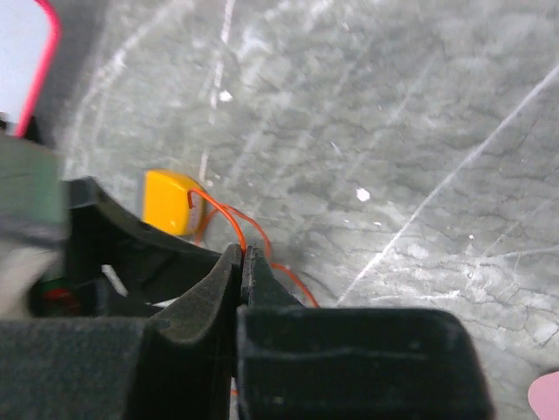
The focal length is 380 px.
When the point at 182,158 and the point at 4,128 are compared by camera distance, the farther is the point at 182,158.
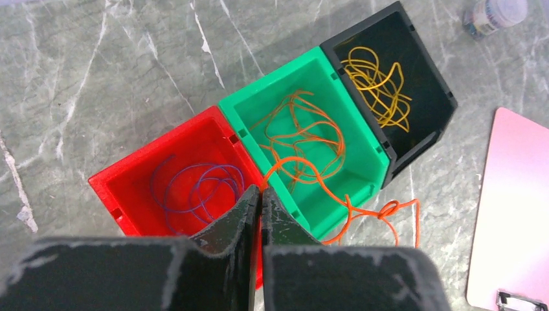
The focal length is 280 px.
When the point at 112,191 and the point at 408,239 are compared by camera distance, the farther is the point at 408,239.
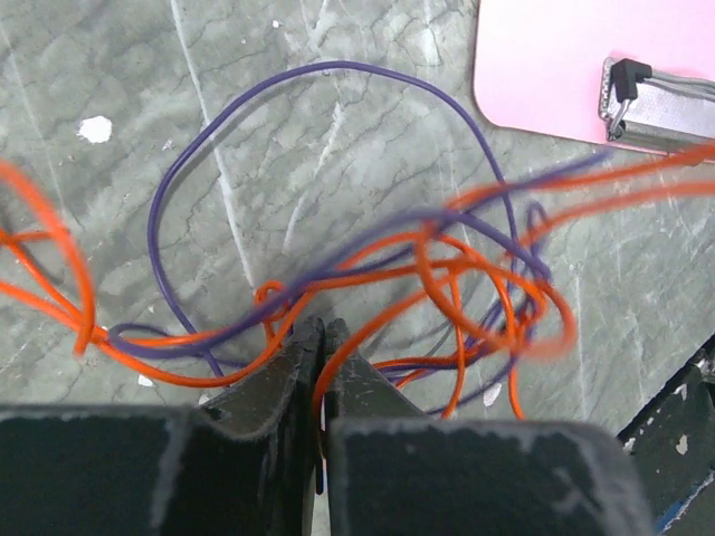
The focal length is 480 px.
When the point at 202,292 and the point at 674,270 are compared by camera distance, the farther is the point at 674,270.
